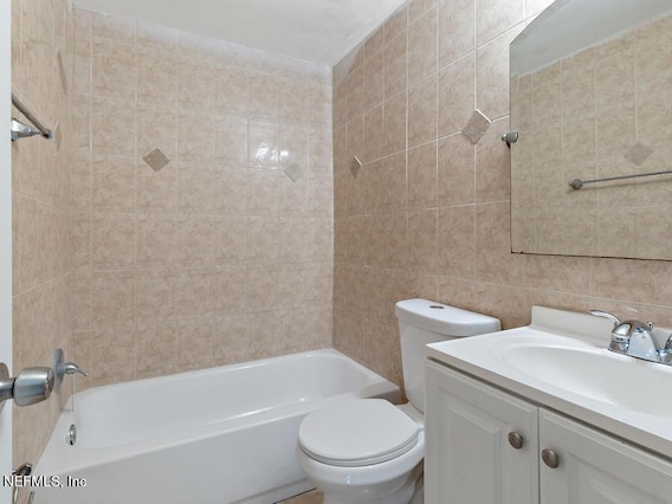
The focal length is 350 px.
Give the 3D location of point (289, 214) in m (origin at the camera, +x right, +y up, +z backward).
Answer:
(-0.30, 0.24, -2.30)

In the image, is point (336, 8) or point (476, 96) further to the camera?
point (336, 8)

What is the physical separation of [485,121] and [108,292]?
197 cm

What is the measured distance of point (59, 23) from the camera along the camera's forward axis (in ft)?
4.95

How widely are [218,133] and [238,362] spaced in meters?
1.39

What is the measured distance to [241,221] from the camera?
216 centimetres

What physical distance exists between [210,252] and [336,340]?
102 cm

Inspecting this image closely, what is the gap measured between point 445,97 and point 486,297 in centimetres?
86

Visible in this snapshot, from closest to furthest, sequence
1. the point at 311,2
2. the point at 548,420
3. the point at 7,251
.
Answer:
the point at 7,251, the point at 548,420, the point at 311,2

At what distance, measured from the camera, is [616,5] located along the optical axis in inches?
39.3

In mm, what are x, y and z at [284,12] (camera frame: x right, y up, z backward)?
(-266, 1234, -1825)

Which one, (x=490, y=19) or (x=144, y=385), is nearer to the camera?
(x=490, y=19)

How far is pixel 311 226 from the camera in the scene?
7.77ft

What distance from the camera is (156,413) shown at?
75.2 inches

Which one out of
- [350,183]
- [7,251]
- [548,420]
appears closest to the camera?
[7,251]

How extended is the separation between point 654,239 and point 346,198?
1601mm

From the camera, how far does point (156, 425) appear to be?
6.23 ft

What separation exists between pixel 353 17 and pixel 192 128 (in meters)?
1.06

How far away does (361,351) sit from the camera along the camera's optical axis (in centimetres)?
217

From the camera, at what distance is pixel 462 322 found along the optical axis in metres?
1.28

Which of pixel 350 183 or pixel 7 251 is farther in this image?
pixel 350 183

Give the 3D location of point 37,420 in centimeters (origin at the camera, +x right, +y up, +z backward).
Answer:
(-103, -58, -122)

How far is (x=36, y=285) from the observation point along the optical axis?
3.84 ft
